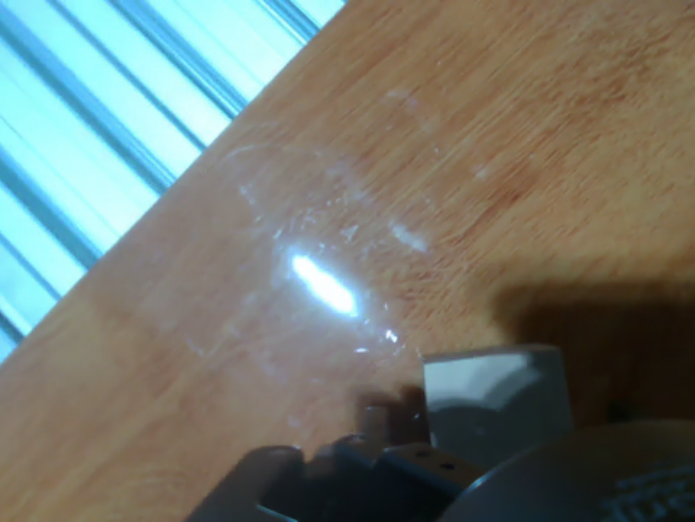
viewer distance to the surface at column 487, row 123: 279 millimeters
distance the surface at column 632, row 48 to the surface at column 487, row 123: 69 millimeters
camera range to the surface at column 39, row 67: 302 millimeters
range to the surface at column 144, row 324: 289 millimeters
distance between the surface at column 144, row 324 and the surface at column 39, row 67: 124 millimeters
